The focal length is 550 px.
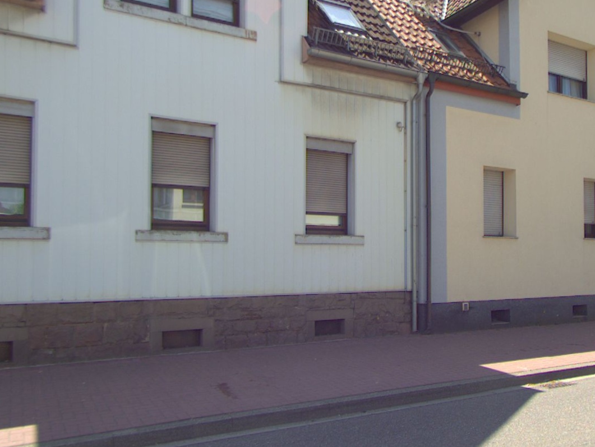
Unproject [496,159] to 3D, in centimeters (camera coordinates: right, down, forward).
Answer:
(399, -123, 1082)

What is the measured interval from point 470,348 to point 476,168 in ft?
12.8

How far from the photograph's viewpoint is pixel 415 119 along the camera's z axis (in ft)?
32.7

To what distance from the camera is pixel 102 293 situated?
7.59 m

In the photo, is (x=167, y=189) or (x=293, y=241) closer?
(x=167, y=189)

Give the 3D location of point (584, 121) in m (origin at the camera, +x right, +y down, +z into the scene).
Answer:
(6.52, -2.22, 12.15)

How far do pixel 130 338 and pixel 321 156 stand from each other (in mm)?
4105

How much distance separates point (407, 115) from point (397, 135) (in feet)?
1.32

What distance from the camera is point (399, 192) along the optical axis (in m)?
9.83

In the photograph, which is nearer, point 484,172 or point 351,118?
point 351,118

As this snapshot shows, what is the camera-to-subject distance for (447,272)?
399 inches

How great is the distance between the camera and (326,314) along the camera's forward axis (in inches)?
358

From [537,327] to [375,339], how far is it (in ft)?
11.9

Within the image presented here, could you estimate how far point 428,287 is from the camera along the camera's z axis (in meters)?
9.94

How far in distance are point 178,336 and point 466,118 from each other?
656cm

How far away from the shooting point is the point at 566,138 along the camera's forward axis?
467 inches

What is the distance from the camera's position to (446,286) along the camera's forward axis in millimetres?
10095

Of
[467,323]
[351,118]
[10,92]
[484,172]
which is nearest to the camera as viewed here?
[10,92]

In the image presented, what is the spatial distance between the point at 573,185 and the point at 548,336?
4.25m

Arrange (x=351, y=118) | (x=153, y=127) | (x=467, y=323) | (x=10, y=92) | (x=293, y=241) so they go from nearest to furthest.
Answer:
1. (x=10, y=92)
2. (x=153, y=127)
3. (x=293, y=241)
4. (x=351, y=118)
5. (x=467, y=323)

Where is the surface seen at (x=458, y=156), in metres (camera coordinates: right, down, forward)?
(3.08, -1.22, 10.35)

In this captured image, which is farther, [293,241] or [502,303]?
[502,303]

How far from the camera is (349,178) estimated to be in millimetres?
9456
